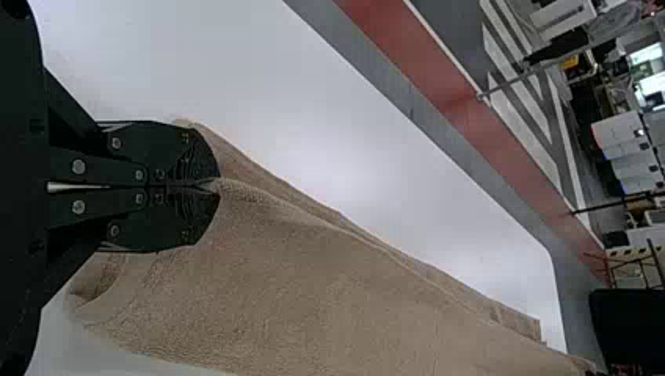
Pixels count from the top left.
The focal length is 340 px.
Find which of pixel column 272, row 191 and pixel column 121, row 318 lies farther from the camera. It's pixel column 272, row 191.
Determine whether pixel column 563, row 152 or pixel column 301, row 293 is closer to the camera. Closer: pixel column 301, row 293
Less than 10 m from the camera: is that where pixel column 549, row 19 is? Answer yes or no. yes
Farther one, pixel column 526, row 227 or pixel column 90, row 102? It's pixel column 526, row 227.
